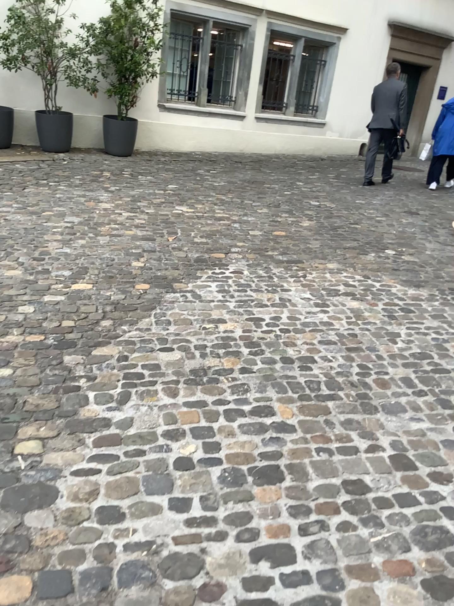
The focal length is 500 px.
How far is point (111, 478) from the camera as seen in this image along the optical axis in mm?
1719

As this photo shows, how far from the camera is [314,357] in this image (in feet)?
8.59

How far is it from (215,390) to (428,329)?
59.7 inches

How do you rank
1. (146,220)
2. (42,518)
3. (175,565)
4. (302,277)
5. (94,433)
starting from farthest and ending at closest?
(146,220) → (302,277) → (94,433) → (42,518) → (175,565)

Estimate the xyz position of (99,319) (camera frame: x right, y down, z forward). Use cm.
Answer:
(-71, 13, 280)

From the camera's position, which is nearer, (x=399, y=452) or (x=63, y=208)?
(x=399, y=452)

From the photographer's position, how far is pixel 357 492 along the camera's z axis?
176cm

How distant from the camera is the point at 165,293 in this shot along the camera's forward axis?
3197 millimetres

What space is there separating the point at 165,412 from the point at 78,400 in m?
0.38

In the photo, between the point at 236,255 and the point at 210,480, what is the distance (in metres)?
2.46

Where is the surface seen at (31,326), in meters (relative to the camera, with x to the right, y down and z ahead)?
(-1.04, 0.16, 2.68)

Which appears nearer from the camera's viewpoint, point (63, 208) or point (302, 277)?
point (302, 277)

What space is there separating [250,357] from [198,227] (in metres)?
2.33

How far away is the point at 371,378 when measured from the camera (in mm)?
2475

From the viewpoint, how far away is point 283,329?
2.88 m

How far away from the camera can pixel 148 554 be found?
1.46 m

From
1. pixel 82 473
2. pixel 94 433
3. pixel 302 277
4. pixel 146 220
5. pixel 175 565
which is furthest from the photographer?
pixel 146 220

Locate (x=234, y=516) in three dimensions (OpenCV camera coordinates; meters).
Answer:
(0.03, 0.71, 1.62)

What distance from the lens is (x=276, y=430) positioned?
2.03 metres

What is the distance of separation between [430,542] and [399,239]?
147 inches

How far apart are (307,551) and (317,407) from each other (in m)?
0.77

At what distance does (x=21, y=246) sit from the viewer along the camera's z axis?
3.77 meters

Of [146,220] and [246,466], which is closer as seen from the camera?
[246,466]
